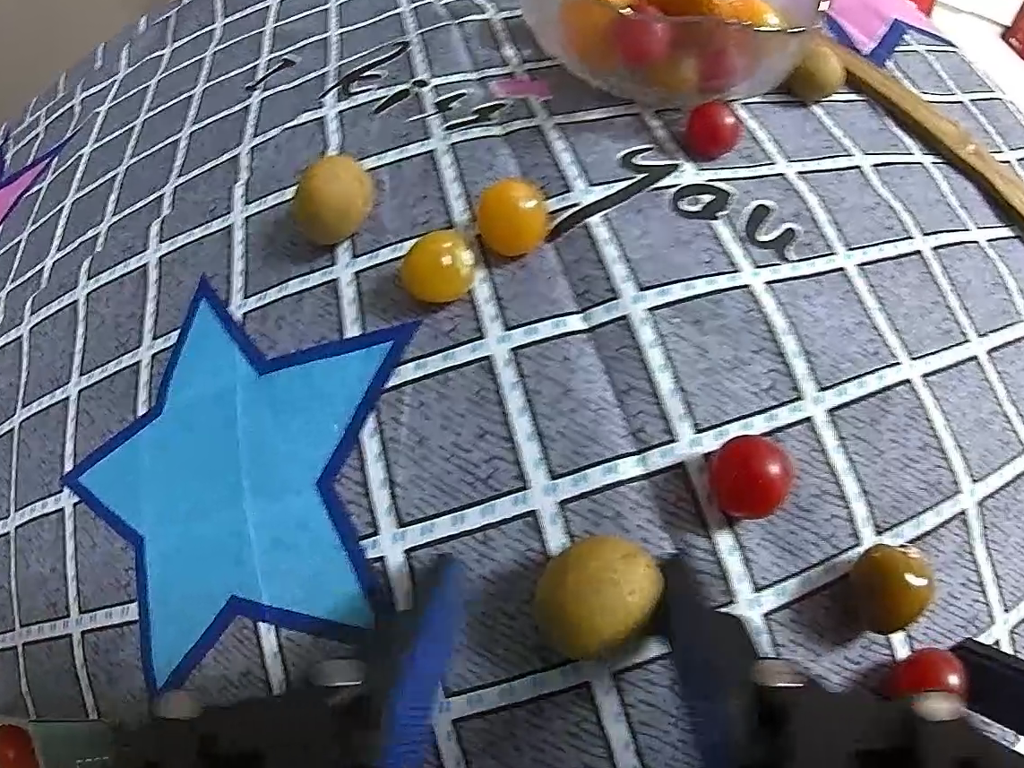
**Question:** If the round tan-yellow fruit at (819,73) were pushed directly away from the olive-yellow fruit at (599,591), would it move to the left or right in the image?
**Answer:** Right

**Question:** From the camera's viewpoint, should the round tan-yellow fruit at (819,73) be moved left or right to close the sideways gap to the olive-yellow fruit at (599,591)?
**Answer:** Left

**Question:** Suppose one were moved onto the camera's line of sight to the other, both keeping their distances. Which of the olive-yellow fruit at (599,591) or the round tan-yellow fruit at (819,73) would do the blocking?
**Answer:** The olive-yellow fruit

